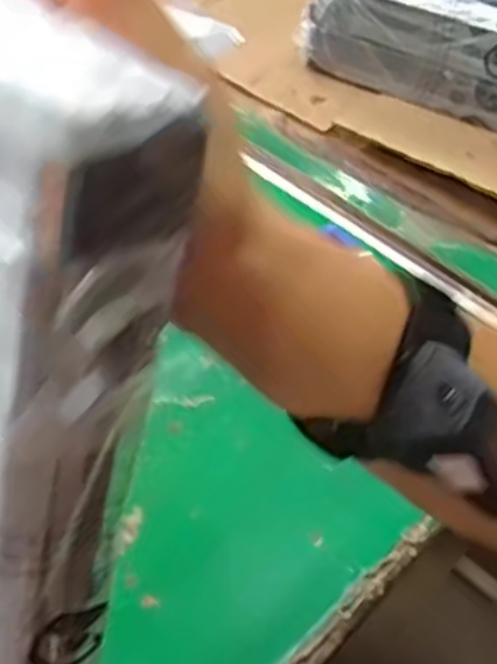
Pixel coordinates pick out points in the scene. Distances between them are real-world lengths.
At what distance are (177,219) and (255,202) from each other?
48 mm

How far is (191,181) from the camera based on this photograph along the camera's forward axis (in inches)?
8.22

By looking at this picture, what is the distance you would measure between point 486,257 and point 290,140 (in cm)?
22.2

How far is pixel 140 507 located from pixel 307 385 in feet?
0.886

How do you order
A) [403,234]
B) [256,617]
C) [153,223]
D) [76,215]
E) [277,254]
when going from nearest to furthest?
[76,215] → [153,223] → [277,254] → [256,617] → [403,234]

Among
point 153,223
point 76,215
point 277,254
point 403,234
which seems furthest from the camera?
point 403,234

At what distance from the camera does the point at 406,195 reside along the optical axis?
0.722 metres

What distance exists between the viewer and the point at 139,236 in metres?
0.209

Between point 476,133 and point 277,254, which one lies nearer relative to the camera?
point 277,254

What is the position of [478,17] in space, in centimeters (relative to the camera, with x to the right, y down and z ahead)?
(21.5, -29.4, 72.2)

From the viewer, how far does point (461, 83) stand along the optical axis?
29.80 inches

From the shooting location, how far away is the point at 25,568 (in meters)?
0.278

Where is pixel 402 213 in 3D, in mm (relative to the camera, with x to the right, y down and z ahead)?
(137, -106, 712)

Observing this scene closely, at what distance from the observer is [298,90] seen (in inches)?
31.87

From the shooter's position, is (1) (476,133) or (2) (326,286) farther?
(1) (476,133)

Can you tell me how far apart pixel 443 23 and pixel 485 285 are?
265 mm

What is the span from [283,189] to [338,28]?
0.191m

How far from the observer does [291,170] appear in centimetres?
74.8

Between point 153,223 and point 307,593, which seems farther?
point 307,593

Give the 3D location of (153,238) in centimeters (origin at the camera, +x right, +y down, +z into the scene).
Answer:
(-2.4, -2.5, 21.4)

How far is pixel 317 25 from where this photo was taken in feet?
2.588

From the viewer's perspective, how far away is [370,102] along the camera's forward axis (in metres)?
0.783

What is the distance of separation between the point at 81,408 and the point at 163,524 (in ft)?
1.018
